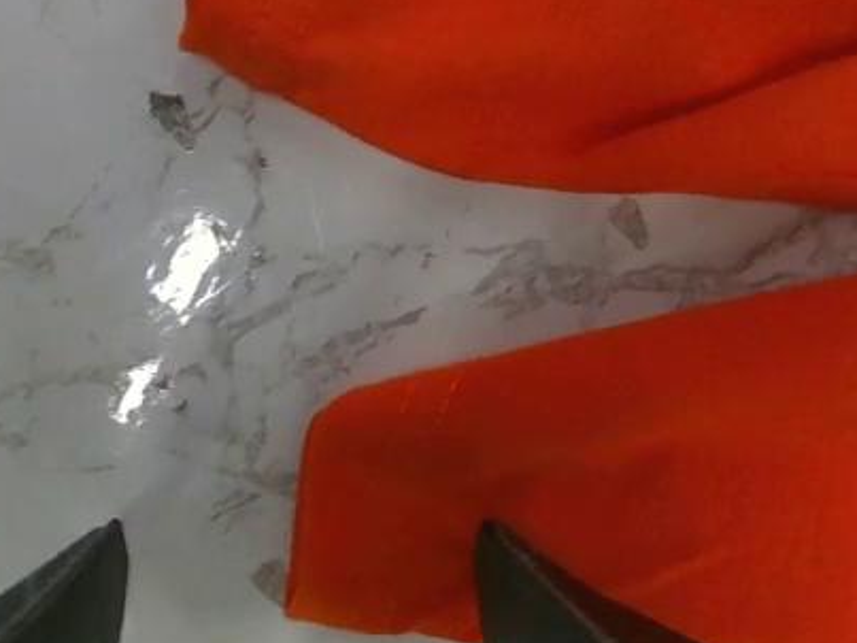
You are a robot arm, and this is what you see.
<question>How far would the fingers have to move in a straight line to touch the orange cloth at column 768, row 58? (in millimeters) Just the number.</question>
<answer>108</answer>
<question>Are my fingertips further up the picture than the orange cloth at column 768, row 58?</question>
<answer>no</answer>
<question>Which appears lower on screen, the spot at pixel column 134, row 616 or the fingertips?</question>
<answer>the spot at pixel column 134, row 616</answer>
